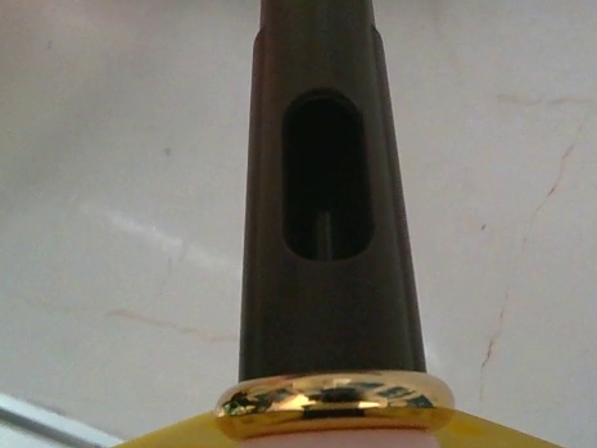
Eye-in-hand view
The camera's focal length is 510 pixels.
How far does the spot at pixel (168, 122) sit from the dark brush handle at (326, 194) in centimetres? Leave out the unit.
14.7
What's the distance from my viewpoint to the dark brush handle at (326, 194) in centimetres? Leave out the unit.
7.9
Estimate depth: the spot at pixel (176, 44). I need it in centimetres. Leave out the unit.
20.2
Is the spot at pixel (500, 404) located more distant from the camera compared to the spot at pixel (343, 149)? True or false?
true
